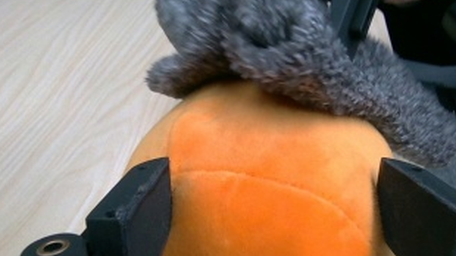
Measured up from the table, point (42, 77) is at 0.0 centimetres.
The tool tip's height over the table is 8.8 centimetres.
